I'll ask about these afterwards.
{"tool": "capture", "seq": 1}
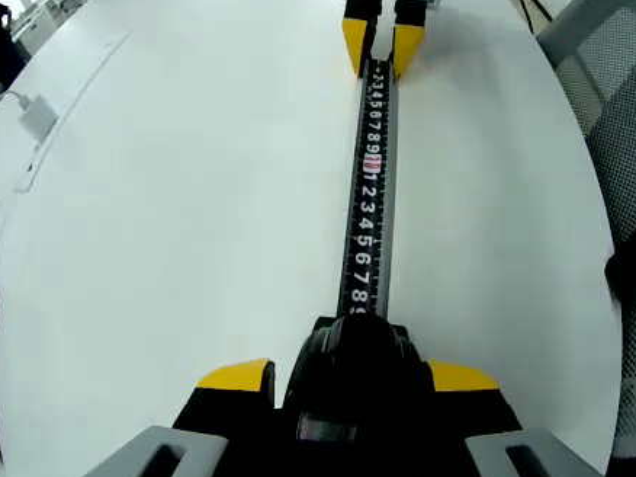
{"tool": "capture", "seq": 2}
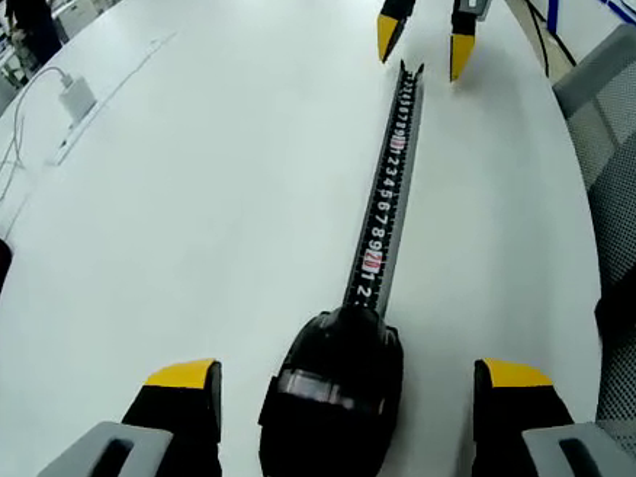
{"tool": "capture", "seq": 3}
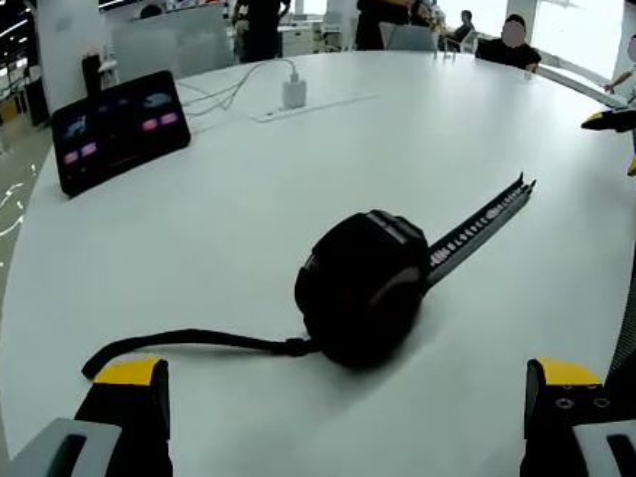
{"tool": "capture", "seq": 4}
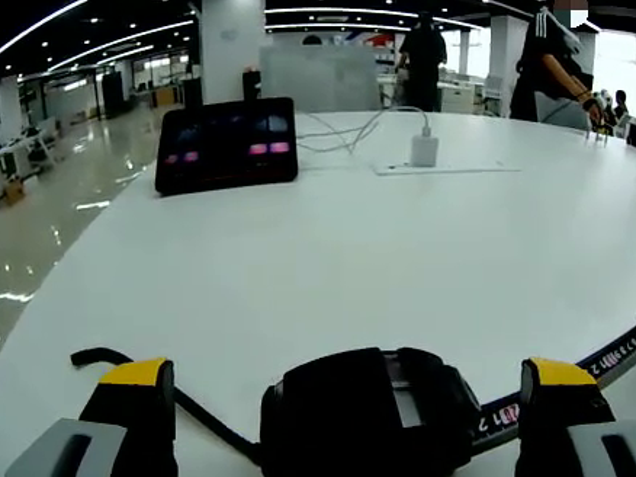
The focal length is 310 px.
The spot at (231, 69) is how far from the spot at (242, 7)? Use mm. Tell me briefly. roughly 1012 millimeters
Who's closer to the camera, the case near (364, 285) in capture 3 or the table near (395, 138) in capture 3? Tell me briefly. The closer one is the case.
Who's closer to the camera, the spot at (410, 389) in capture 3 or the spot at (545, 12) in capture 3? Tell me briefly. The spot at (410, 389) in capture 3 sits closer.
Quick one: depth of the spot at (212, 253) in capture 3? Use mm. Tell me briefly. The depth is 276 millimeters.
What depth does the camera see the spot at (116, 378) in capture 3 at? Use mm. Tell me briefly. About 80 millimeters.
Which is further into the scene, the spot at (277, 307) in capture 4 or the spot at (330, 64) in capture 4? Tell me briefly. Probably the spot at (330, 64) in capture 4.
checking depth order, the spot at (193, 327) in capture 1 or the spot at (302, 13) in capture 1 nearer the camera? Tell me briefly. The spot at (193, 327) in capture 1 sits closer.
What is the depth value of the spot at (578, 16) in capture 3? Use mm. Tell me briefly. It's about 2464 millimeters away.
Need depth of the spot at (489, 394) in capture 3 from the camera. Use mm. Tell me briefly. It's 171 millimeters away.
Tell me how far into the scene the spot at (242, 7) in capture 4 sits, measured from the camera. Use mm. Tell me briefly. Around 3610 millimeters.
